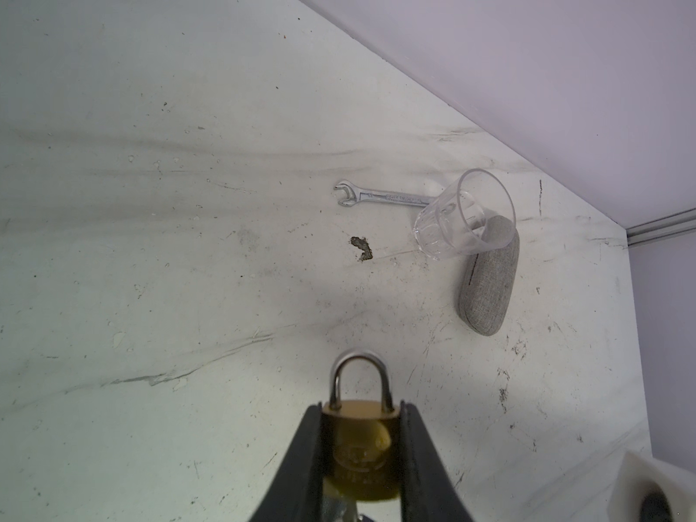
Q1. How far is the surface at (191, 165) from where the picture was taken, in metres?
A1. ~0.283 m.

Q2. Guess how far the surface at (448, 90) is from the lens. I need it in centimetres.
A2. ~45.5 cm.

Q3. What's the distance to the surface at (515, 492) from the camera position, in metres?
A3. ~0.340 m.

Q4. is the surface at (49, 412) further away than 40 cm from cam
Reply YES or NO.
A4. NO.

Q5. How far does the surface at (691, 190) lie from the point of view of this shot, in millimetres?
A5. ~493 mm.

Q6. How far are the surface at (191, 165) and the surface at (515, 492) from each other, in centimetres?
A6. ~48.8 cm.

